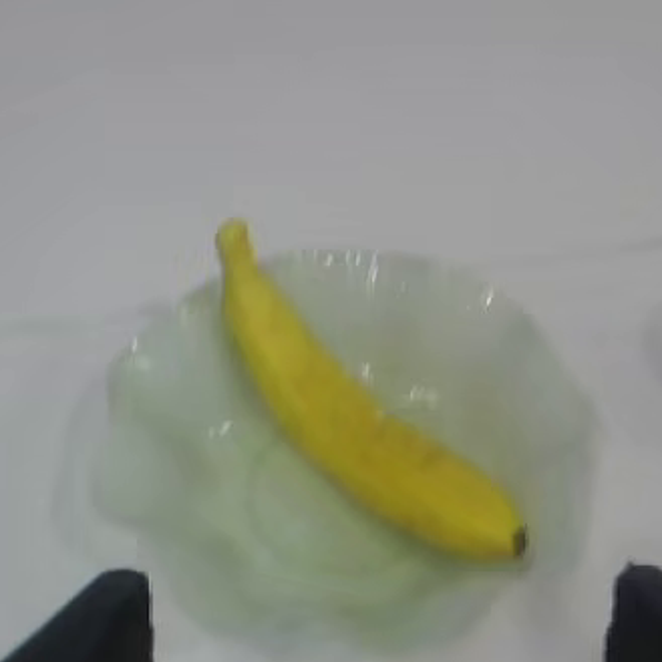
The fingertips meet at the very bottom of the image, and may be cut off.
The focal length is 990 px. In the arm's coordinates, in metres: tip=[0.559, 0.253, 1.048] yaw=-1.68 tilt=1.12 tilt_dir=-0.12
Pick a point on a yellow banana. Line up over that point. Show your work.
Yellow banana: at (353, 421)
Going straight down, the gripper lands: below the image
Gap right in the image ~ -0.003 m
Gap up in the image ~ 0.241 m
Image right, in the arm's axes = (cos(yaw), sin(yaw)) = (cos(-1.68), sin(-1.68)) = (-0.109, -0.994)
Image up, in the arm's axes = (-sin(yaw), cos(yaw)) = (0.994, -0.109)
Move = gap right * image right + gap up * image up = -0.003 * (-0.109, -0.994) + 0.241 * (0.994, -0.109) = (0.240, -0.023) m
Target = tip + move = (0.559, 0.253) + (0.240, -0.023) = (0.799, 0.230) m
Length of the move = sqrt(0.240**2 + (-0.023)**2) = 0.241 m
Already lined up (within 0.02 m)? 0.241 >= 0.02, so no
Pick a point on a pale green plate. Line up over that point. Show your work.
Pale green plate: at (172, 473)
Going straight down, the gripper lands: below the image
Gap right in the image ~ -0.085 m
Gap up in the image ~ 0.218 m
Image right, in the arm's axes = (cos(yaw), sin(yaw)) = (cos(-1.68), sin(-1.68)) = (-0.109, -0.994)
Image up, in the arm's axes = (-sin(yaw), cos(yaw)) = (0.994, -0.109)
Move = gap right * image right + gap up * image up = -0.085 * (-0.109, -0.994) + 0.218 * (0.994, -0.109) = (0.226, 0.061) m
Target = tip + move = (0.559, 0.253) + (0.226, 0.061) = (0.785, 0.314) m
Length of the move = sqrt(0.226**2 + 0.061**2) = 0.234 m
Already lined up (within 0.02 m)? 0.234 >= 0.02, so no
